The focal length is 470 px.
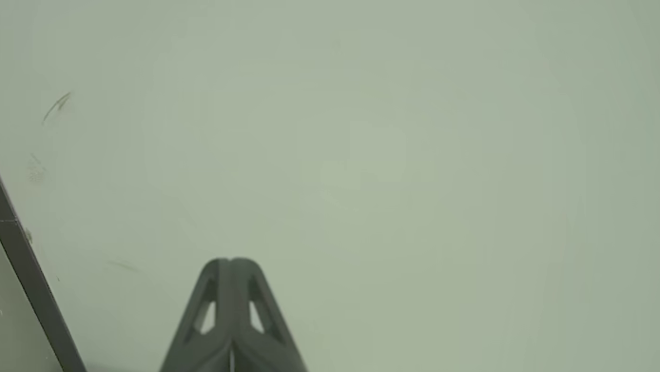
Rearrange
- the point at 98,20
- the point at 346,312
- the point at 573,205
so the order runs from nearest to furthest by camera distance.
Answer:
the point at 98,20 → the point at 573,205 → the point at 346,312

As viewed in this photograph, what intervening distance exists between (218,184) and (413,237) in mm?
253

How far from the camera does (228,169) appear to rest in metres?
0.568

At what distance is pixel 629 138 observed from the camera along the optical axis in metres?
0.551

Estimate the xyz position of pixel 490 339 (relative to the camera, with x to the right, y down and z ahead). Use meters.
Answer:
(0.219, 0.214, 0.687)

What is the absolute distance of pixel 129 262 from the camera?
630 millimetres

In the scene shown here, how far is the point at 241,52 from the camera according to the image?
1.653ft

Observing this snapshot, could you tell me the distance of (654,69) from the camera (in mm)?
518

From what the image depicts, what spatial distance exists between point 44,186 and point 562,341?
0.733m

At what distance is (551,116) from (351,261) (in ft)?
0.918

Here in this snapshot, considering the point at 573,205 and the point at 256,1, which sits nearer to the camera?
the point at 256,1

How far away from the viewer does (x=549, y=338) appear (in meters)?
0.683

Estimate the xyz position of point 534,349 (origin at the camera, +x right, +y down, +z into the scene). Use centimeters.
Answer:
(28.0, 22.8, 69.4)

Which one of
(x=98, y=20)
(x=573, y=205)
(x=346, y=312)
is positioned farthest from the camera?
(x=346, y=312)

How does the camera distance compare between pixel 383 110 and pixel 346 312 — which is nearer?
pixel 383 110

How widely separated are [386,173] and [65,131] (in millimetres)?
396

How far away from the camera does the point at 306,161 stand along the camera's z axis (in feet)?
1.850

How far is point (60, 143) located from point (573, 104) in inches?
23.05

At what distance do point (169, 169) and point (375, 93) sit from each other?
0.261 metres

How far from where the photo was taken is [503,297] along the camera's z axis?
25.69 inches

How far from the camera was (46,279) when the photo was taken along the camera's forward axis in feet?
2.114

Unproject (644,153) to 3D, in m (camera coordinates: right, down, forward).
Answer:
(0.331, -0.033, 0.559)
